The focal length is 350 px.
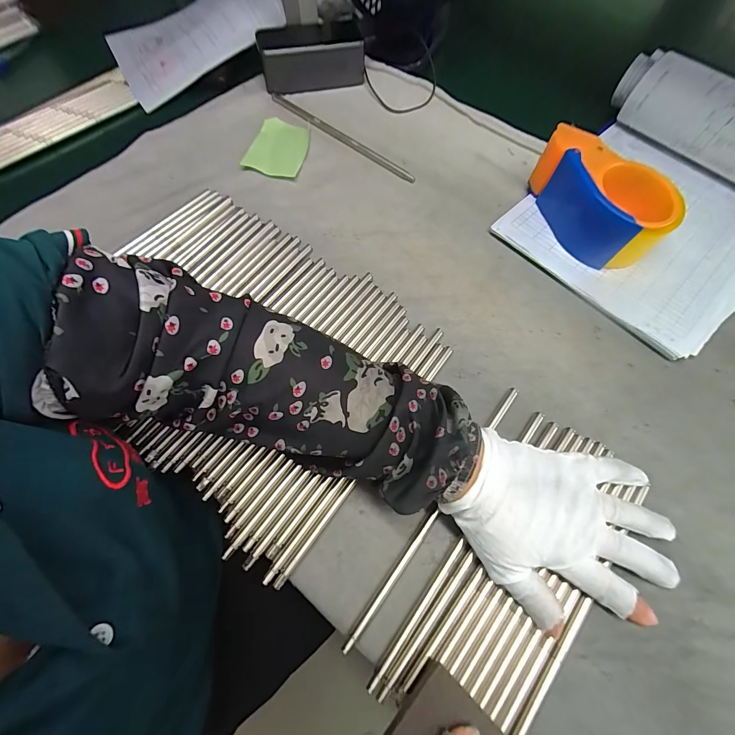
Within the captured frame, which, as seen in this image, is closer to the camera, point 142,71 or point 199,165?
point 199,165

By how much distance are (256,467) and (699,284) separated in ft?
1.47

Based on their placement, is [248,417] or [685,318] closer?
[248,417]

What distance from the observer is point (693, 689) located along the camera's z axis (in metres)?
0.22

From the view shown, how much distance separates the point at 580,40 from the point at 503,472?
94.8cm

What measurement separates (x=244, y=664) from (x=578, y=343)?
0.47 metres

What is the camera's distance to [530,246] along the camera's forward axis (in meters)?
0.36

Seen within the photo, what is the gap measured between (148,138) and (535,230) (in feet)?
1.53

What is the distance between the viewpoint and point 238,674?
0.37 meters

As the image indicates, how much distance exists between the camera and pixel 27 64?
20.01 inches

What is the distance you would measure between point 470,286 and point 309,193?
20.7cm

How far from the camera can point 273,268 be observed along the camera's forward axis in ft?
1.14

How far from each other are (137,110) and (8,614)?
1.810ft

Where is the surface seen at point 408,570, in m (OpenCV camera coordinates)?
(0.028, 0.142, 0.246)

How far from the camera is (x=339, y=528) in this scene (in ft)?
0.84

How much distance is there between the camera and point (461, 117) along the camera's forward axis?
0.47m

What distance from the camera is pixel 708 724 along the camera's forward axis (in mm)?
219

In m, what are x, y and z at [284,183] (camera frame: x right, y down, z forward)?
(-0.094, -0.209, 0.397)

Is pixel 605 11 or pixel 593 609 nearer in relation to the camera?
pixel 593 609

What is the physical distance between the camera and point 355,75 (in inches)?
18.59

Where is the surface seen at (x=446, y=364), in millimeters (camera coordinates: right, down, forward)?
(70, -2, 311)

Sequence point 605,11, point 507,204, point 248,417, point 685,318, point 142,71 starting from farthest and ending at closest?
point 605,11 > point 142,71 > point 507,204 > point 685,318 > point 248,417

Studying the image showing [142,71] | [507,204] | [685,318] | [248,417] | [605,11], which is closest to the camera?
[248,417]
